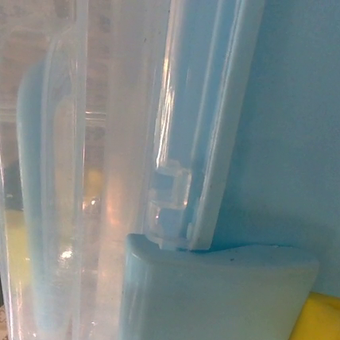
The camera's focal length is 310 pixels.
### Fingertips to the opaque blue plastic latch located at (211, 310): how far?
Approx. 26 millimeters.

